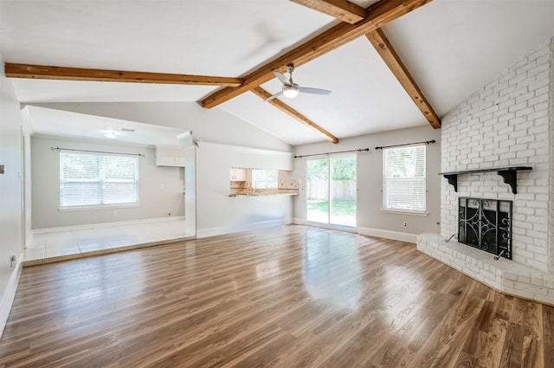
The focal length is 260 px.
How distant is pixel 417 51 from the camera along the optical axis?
131 inches

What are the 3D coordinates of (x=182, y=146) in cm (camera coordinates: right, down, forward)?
(-233, -92, 634)

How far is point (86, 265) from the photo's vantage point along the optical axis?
4008 millimetres

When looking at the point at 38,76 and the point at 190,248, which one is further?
the point at 190,248

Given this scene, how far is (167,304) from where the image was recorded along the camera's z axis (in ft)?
8.89

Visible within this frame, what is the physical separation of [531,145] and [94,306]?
527 cm

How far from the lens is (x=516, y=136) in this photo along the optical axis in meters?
3.32

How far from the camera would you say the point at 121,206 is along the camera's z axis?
7.45m

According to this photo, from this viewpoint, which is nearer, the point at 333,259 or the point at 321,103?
the point at 333,259

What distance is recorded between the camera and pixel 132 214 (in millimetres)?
7652

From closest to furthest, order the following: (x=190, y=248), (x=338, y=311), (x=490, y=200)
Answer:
(x=338, y=311) < (x=490, y=200) < (x=190, y=248)

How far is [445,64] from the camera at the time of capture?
3.47m

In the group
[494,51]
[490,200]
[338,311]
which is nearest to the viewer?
[338,311]

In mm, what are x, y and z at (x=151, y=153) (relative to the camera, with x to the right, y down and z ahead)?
(-3877, -939, 7984)

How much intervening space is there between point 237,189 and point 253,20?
463 cm

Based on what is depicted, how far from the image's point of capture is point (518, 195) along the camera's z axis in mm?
3281

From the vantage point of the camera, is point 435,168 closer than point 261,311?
No

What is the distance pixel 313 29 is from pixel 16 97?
4033 mm

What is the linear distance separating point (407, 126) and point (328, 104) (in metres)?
1.85

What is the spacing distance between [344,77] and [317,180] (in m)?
3.82

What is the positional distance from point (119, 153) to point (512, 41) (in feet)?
27.8

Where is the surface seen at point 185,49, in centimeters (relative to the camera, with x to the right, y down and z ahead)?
(-108, -158, 304)

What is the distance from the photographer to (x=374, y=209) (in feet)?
20.2
